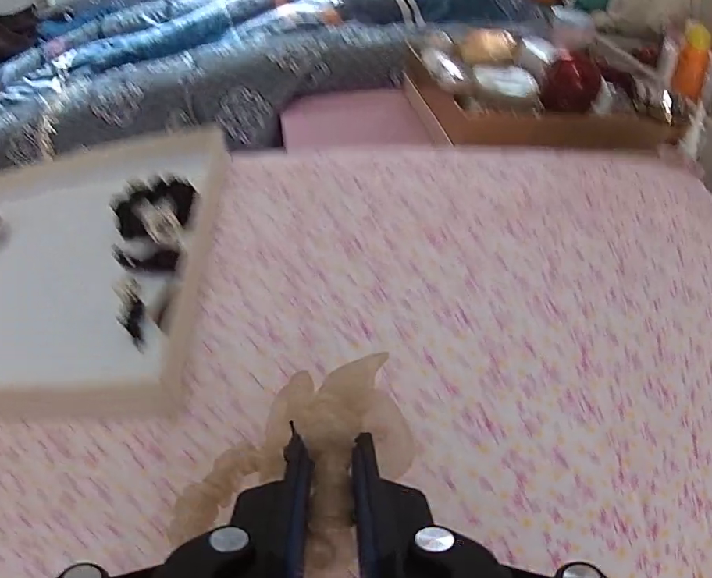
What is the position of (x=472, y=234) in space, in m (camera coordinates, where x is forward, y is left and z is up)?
(0.310, -0.077, 0.036)

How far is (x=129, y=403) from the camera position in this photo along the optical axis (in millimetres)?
211

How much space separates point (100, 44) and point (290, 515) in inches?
60.26

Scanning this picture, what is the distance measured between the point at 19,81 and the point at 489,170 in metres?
1.532

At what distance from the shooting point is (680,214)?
12.80 inches

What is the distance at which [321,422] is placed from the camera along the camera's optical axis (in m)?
0.117

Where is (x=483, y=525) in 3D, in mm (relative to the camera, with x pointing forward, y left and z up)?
(185, -57, -101)

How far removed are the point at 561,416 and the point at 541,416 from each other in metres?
0.011

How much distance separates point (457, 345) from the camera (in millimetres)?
252

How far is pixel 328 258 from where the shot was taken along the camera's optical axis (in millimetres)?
299

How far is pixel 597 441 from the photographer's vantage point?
20.8 cm

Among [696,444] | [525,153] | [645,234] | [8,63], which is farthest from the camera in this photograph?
[8,63]

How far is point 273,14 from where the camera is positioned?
108.7 centimetres

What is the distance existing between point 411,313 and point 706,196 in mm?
319

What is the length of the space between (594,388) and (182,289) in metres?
0.224

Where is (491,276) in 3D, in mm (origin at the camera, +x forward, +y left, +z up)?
(285, -82, 8)

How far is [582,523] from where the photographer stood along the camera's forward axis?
18.1 cm

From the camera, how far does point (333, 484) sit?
0.107m

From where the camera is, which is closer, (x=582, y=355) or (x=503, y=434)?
(x=503, y=434)

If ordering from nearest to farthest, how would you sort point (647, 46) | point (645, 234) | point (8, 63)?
point (645, 234)
point (647, 46)
point (8, 63)

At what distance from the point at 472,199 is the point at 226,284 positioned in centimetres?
18.0

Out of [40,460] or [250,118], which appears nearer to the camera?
[40,460]
